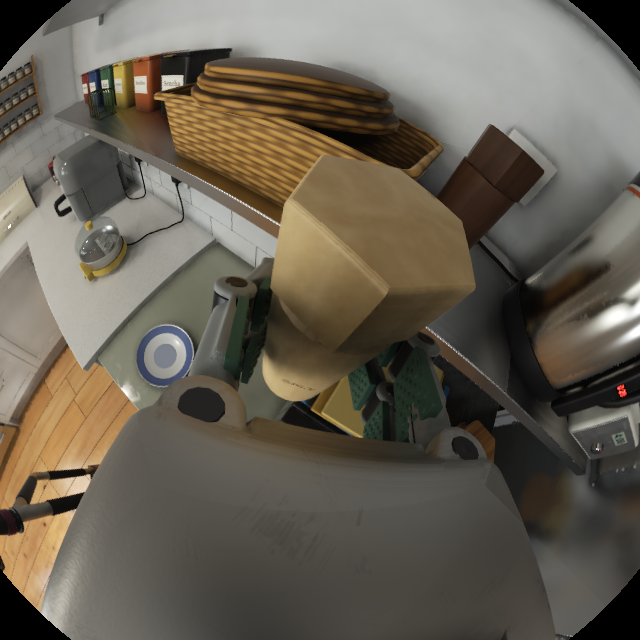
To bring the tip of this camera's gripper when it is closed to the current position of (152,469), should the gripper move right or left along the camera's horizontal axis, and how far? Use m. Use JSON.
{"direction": "left", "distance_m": 0.020}

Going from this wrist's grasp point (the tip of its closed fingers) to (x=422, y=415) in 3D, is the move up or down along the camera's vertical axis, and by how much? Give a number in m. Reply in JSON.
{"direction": "down", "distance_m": 0.022}

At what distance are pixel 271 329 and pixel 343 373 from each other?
0.04 metres

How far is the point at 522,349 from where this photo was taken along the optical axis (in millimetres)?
202

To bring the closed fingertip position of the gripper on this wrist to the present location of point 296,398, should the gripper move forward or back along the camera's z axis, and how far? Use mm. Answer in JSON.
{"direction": "forward", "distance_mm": 32}

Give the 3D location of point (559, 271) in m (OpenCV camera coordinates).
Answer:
(0.251, -0.051, 0.165)

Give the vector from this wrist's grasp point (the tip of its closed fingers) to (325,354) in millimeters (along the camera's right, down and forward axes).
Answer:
(3, 6, -52)

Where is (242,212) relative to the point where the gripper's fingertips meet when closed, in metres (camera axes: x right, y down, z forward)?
(-0.076, -0.111, 0.089)

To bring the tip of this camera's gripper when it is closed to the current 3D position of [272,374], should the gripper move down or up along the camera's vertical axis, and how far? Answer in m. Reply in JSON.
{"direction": "down", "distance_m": 0.027}

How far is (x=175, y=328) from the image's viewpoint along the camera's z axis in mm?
602

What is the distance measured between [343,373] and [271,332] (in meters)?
0.04

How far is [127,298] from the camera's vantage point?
588mm

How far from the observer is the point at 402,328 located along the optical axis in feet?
0.21

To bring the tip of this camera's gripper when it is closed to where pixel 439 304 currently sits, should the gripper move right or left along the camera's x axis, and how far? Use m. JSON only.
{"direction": "right", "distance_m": 0.030}

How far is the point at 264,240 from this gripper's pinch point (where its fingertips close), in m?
0.58

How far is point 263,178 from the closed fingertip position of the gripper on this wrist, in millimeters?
156

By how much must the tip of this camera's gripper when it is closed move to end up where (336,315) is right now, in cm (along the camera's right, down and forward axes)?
(0.5, -0.6, -7.2)

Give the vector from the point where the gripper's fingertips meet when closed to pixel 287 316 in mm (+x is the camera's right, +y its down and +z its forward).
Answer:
(-9, -6, -55)

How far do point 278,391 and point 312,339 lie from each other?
0.10m

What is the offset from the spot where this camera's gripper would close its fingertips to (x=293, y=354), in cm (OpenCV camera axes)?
(-0.9, 0.8, -3.8)
